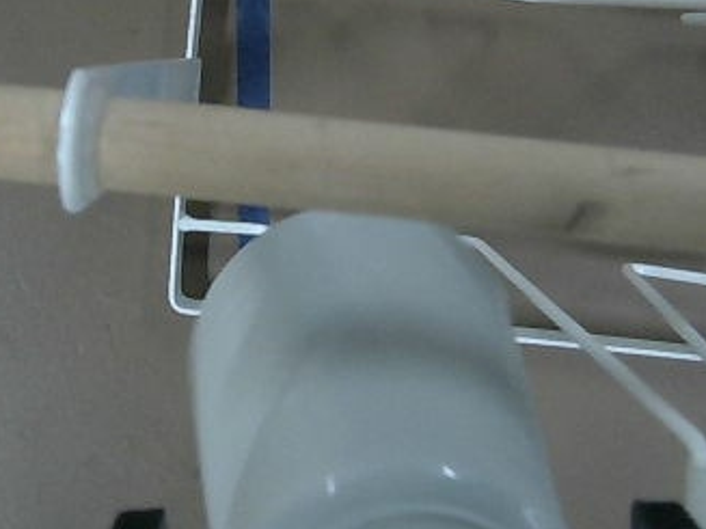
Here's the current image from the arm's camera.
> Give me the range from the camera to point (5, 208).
Roughly 31.1 centimetres
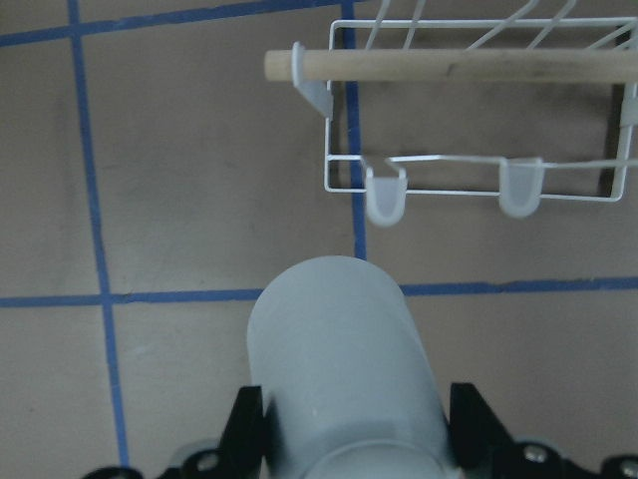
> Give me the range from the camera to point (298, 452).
Roughly 13.1 centimetres
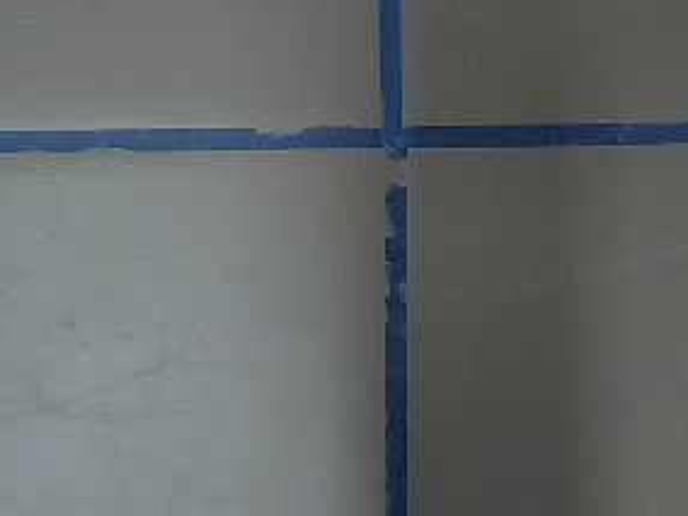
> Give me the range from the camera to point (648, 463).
Roughly 54.9 centimetres
